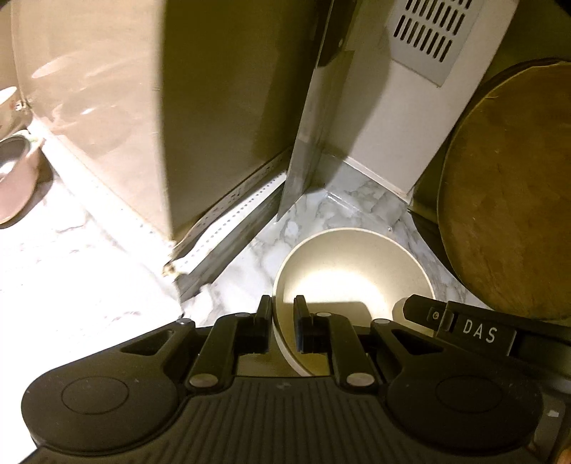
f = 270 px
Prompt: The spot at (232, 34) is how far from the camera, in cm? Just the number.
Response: 10.4

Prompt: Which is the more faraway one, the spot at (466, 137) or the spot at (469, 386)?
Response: spot at (466, 137)

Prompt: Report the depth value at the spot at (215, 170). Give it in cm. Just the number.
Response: 18.0

